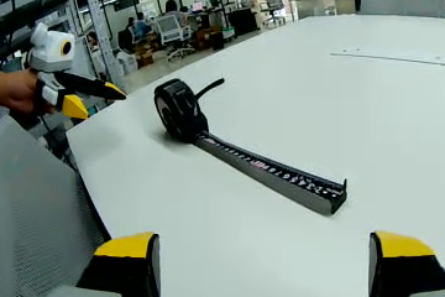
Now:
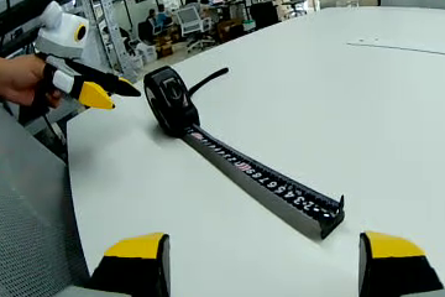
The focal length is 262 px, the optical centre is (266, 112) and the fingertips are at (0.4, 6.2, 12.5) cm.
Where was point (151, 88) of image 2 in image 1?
[164, 99]
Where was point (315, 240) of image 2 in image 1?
[326, 215]
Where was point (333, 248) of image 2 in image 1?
[340, 218]
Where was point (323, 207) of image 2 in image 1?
[331, 189]
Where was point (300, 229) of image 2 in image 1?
[313, 208]
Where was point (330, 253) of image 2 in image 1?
[339, 223]
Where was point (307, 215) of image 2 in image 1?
[319, 197]
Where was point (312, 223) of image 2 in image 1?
[323, 202]
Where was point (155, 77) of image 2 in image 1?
[167, 89]
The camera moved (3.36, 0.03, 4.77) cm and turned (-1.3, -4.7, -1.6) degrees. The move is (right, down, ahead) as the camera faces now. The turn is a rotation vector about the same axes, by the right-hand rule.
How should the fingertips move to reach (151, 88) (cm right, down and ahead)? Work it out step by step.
In image 1: (164, 99)
Lens distortion: too large to triangulate
Estimated depth ≈ 32.3 cm
Right of the camera ≈ -15.3 cm
Down from the camera ≈ -3.2 cm
Offset = (right, down, depth) − fingertips = (-15.3, -3.2, 32.3) − (0.4, 6.2, 12.5) = (-15.7, -9.4, 19.8) cm
Between the fingers? no
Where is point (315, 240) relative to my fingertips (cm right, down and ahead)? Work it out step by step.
In image 1: (326, 215)
Lens distortion: noticeable, but triangulation still works here
Without the rotation = (326, 215) rotated by (1.3, 4.7, 1.6) degrees = (346, 212)
Shift in x = 346 − 315 = 31 px
Pixels from centre = 346 − 266 = 80 px
Depth = (focal length × move right − pixels from centre × move ahead) ÷ shift = (262 × 3.36 − 80 × 4.77) ÷ 31 = (880.32 − 381.6) ÷ 31 = 498.72 ÷ 31 = 16.1 cm
Right of the camera ≈ 3.3 cm
Down from the camera ≈ 8.8 cm
Offset = (right, down, depth) − fingertips = (3.3, 8.8, 16.1) − (0.4, 6.2, 12.5) = (2.9, 2.6, 3.6) cm
Between the fingers? no
